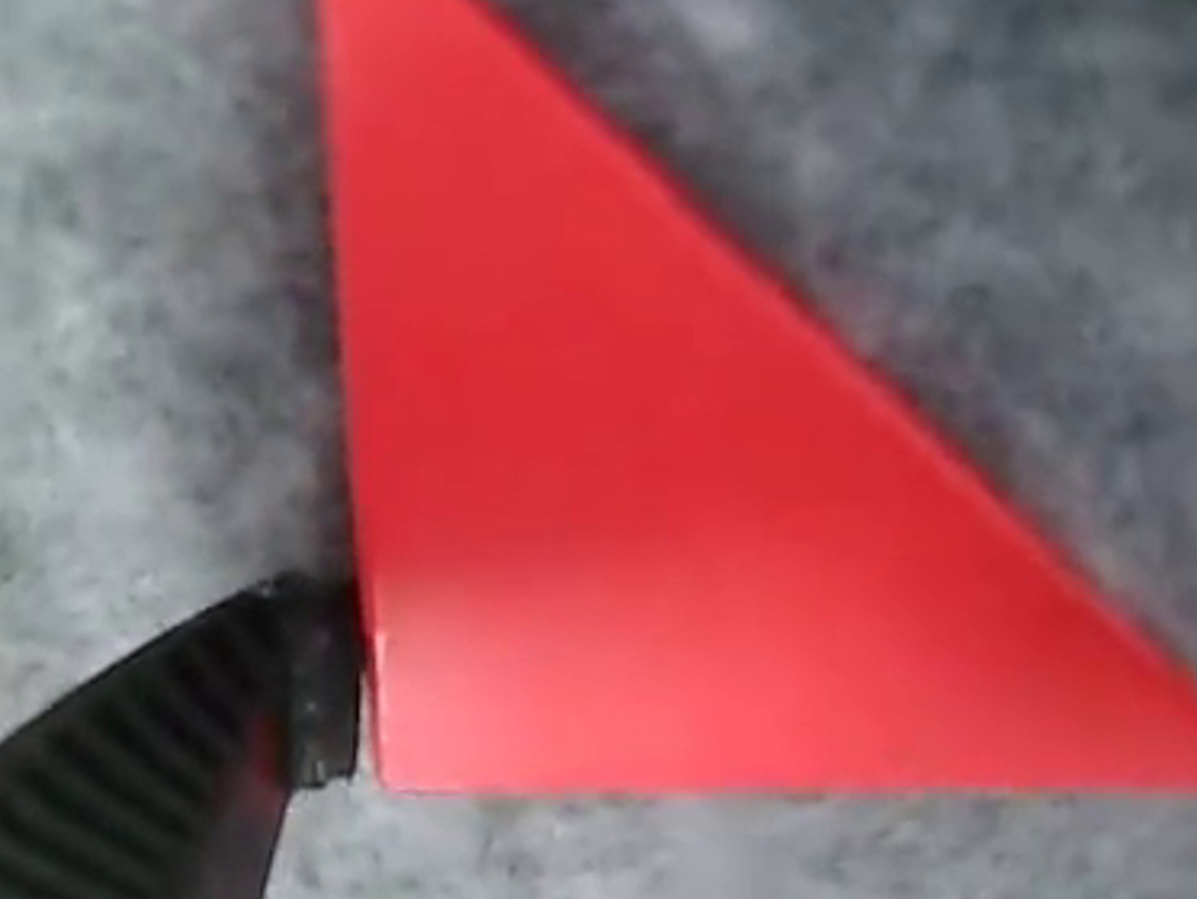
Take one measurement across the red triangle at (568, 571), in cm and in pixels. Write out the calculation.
Physical size ≈ 4.8 cm
Endpoints: (378, 772), (811, 316)
Size in pixels = sqrt((811 - 378)^2 + (772 - 316)^2) = 629 px
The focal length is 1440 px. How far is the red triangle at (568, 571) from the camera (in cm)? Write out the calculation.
Depth = focal length * physical size / size in pixels = 1440 * 4.8 / 629 = 11.0 cm
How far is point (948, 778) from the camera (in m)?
0.11
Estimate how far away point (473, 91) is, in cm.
9.4
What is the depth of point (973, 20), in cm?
9.5
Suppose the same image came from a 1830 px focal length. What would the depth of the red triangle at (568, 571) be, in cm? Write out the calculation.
Depth = focal length * physical size / size in pixels = 1830 * 4.8 / 629 = 14.0 cm
